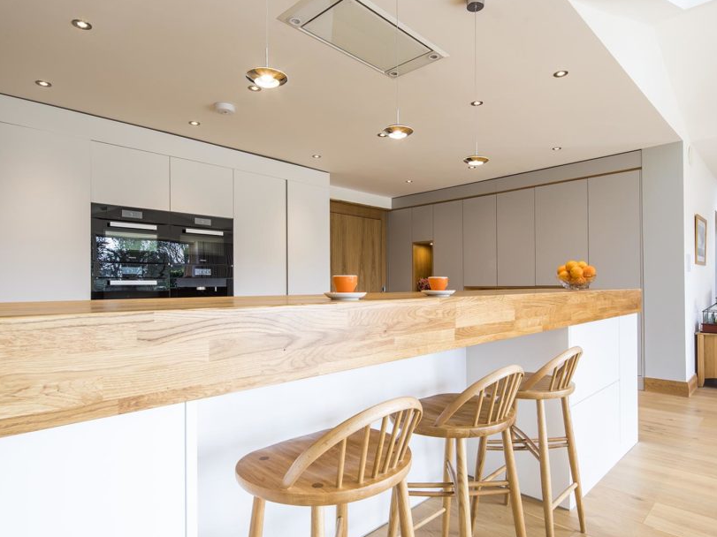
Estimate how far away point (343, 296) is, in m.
1.344
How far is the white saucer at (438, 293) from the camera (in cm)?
167.0
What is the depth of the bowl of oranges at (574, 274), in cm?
283.0
